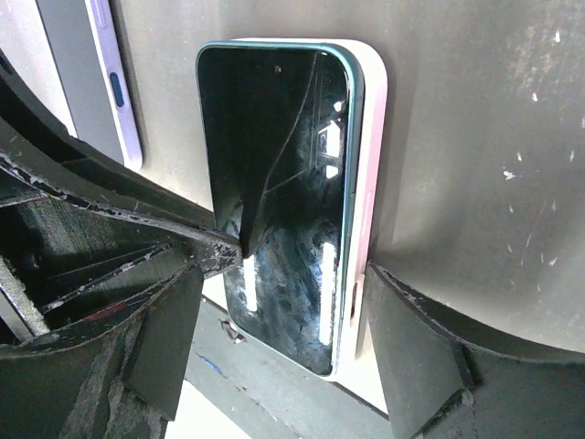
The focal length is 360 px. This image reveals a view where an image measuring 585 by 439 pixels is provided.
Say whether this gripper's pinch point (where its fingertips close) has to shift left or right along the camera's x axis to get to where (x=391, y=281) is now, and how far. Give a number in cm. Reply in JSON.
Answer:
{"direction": "right", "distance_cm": 3.7}

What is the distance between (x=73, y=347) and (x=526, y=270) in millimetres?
124

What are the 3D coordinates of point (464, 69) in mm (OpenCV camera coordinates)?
(49, -44, 101)

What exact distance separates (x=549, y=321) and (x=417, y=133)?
0.073 meters

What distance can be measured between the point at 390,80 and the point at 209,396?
0.288 m

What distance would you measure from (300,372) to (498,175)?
15.8cm

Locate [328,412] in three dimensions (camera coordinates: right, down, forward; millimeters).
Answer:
(21, 110, 206)

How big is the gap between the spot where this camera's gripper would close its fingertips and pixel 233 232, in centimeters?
3.6

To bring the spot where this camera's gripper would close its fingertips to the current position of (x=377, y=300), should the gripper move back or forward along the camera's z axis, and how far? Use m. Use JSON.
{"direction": "back", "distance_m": 0.022}

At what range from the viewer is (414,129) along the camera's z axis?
0.117 m

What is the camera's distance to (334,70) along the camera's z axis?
0.345 feet

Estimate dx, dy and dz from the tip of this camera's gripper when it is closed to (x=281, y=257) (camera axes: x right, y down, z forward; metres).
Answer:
(-0.001, -0.005, 0.006)

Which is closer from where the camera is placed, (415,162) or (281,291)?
(415,162)

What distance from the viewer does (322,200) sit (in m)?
0.128

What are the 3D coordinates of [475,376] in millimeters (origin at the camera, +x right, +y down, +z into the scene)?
(32, 27, 61)

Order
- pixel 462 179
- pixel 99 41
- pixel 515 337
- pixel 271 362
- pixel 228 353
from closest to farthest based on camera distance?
pixel 515 337 → pixel 462 179 → pixel 99 41 → pixel 271 362 → pixel 228 353

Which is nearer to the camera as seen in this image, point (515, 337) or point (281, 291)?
point (515, 337)

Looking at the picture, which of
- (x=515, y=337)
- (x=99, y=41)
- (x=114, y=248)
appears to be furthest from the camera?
(x=99, y=41)

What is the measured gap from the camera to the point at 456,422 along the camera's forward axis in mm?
69

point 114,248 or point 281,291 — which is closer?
point 114,248

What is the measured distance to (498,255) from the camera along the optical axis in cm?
11.5

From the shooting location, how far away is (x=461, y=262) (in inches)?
4.88

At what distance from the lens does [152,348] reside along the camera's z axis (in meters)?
0.096

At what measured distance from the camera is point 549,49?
88 mm

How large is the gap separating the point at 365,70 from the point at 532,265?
79mm

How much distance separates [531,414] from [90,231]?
0.135 metres

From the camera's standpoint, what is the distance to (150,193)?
155mm
